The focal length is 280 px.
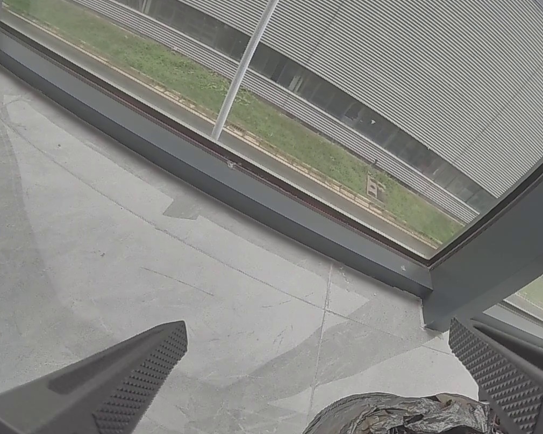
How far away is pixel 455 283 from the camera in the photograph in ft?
1.72

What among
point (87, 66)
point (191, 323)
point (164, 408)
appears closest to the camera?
point (164, 408)

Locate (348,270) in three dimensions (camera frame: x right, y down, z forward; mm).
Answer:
(165, 119, 589)

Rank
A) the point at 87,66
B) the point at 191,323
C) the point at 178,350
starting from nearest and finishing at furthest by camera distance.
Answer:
the point at 178,350
the point at 191,323
the point at 87,66

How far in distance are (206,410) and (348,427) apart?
245mm

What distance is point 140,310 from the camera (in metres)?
0.38

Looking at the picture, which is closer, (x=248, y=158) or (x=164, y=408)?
(x=164, y=408)

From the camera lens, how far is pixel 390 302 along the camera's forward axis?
57.9cm

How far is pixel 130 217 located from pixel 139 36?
36.0 centimetres

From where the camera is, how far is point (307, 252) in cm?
57.7

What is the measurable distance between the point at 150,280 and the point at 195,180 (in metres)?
0.22

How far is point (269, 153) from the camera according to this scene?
22.34 inches

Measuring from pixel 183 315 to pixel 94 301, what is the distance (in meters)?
0.13

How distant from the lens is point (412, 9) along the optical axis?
1.061 ft

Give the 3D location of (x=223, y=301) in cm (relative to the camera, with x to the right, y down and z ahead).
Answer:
(-7.9, 13.6, 44.5)

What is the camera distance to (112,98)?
547 mm

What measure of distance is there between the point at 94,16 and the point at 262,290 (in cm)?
66.4

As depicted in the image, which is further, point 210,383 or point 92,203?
point 92,203

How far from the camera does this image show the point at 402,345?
516 mm

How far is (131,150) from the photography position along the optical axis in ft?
1.80

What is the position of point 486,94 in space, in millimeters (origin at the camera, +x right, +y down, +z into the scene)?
(371, -209, 363)

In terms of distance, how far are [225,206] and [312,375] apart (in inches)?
13.77

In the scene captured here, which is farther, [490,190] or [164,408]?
[490,190]
